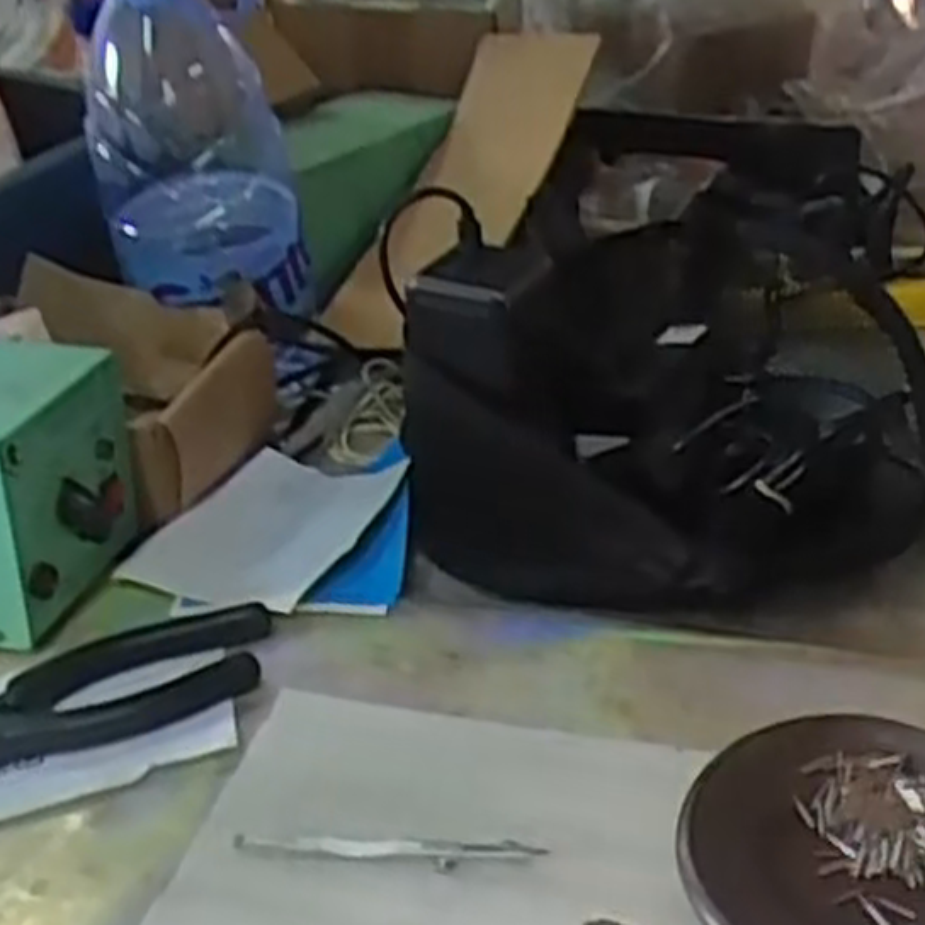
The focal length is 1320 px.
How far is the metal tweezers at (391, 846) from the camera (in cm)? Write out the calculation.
Opposite edges: (233, 844), (549, 853)
Real span across the line of sight ≈ 10.8 cm
Apparent span = √((549 - 233)² + (853 - 844)²) = 316 px
Depth = focal length × real span / apparent span = 1320 × 10.8 / 316 = 45.1 cm
